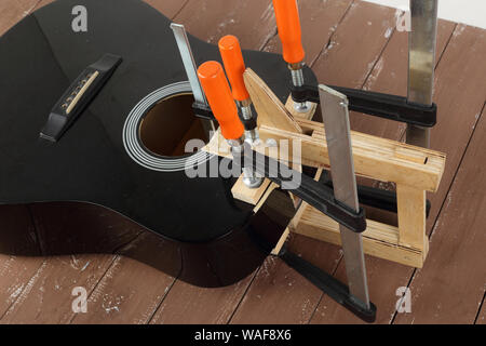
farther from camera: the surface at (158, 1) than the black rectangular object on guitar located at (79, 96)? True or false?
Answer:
true
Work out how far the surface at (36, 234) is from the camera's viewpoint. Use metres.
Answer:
1.438 m
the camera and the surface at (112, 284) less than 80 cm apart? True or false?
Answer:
false
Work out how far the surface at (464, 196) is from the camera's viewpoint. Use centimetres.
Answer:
145.8 cm
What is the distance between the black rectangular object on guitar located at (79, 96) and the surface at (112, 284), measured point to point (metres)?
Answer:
0.286 m
